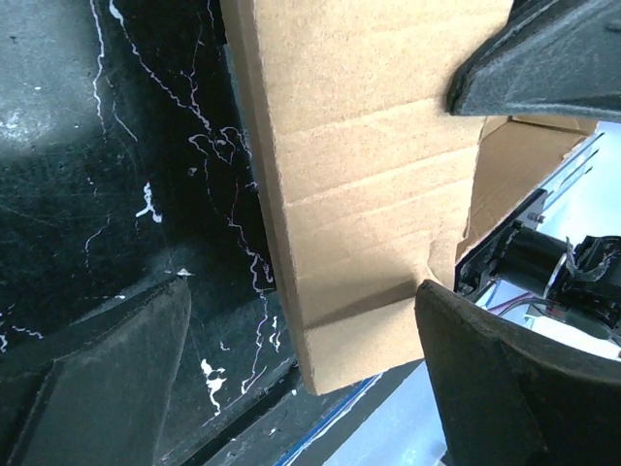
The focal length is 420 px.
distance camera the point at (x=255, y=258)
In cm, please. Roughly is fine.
20 centimetres
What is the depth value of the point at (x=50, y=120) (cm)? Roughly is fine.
12 centimetres
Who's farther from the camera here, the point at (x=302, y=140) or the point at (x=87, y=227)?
The point at (x=87, y=227)
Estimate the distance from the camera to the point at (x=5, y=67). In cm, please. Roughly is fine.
10 centimetres
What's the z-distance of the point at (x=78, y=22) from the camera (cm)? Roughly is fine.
11 centimetres
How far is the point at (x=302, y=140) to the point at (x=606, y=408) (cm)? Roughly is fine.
8 centimetres
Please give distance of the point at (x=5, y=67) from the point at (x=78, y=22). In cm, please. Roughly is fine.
2 centimetres
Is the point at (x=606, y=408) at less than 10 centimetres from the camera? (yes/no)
Yes
